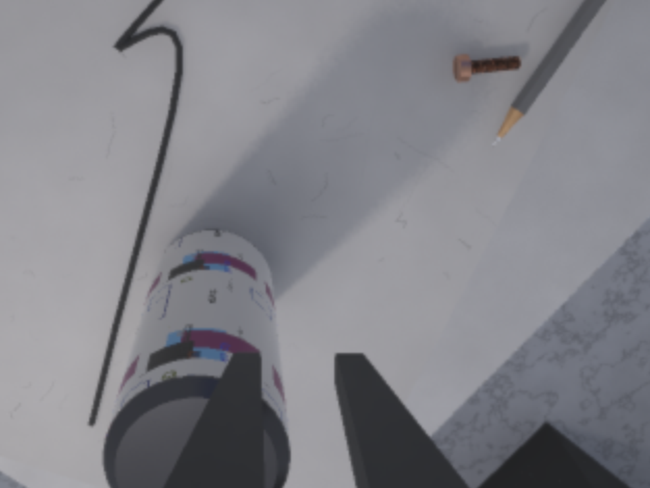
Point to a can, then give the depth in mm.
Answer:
[187, 360], 210 mm

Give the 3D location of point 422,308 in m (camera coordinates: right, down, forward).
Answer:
(0.045, 0.029, 0.347)

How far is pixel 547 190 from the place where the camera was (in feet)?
1.106

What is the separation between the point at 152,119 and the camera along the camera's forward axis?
304 mm

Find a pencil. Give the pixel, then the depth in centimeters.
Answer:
(570, 36), 30.5 centimeters

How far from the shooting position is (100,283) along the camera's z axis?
12.82 inches

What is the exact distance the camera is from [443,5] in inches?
11.87

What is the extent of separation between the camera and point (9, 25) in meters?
0.284

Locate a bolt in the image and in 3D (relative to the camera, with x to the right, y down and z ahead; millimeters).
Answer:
(482, 65), at (64, -74, 304)

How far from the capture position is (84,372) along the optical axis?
0.340 metres

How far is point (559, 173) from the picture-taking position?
335 millimetres

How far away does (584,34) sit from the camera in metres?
0.312
